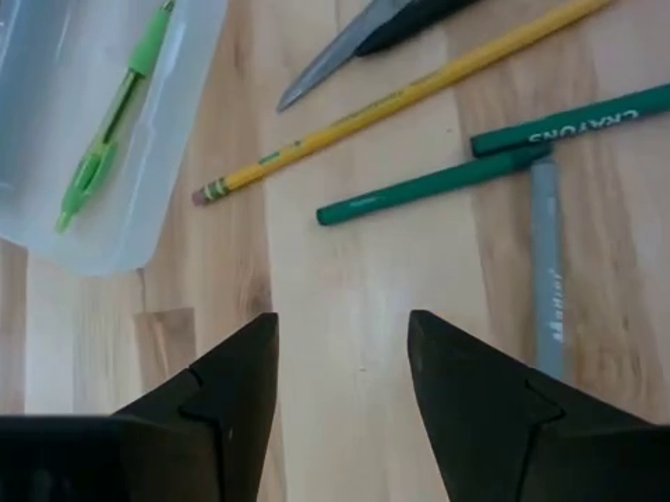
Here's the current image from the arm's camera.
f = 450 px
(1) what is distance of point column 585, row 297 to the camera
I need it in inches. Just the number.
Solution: 6
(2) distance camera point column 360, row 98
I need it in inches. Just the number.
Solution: 8
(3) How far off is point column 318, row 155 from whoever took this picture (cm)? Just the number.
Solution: 20
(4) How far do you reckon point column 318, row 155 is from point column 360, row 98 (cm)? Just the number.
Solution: 3
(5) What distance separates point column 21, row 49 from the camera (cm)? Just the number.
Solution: 24
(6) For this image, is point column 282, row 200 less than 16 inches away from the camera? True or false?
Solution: true
